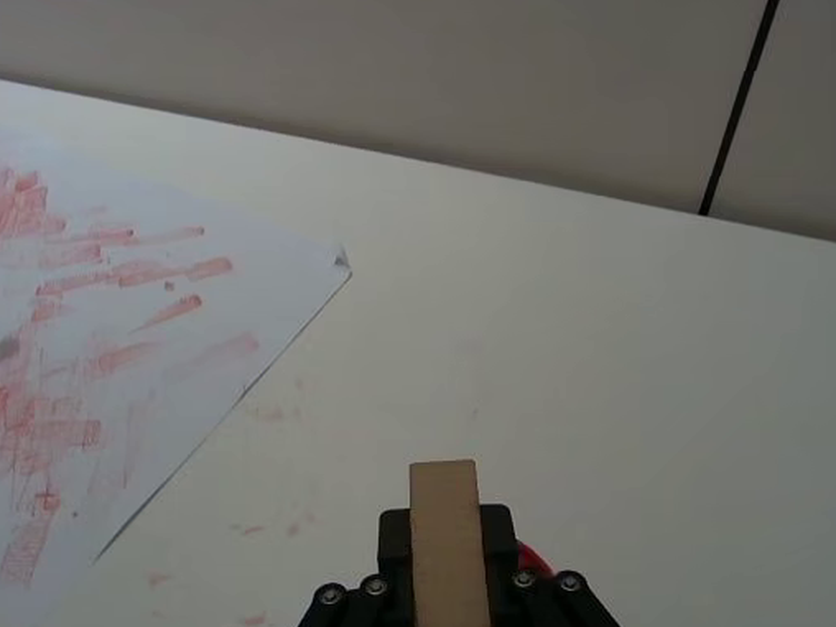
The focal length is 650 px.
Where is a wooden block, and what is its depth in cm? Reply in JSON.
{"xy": [453, 619], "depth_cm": 14.2}
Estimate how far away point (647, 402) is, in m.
0.265
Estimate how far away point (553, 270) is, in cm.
31.4
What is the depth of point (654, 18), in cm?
30.1
